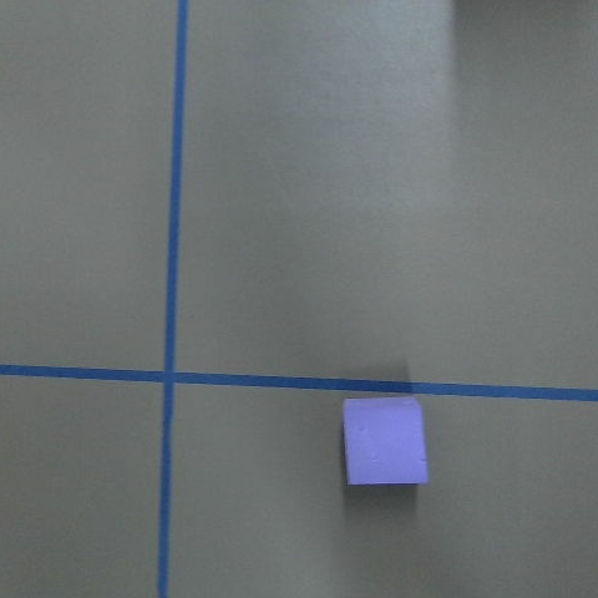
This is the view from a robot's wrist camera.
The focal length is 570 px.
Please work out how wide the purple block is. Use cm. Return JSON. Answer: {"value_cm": 6.0}
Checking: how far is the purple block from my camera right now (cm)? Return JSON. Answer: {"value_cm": 44.9}
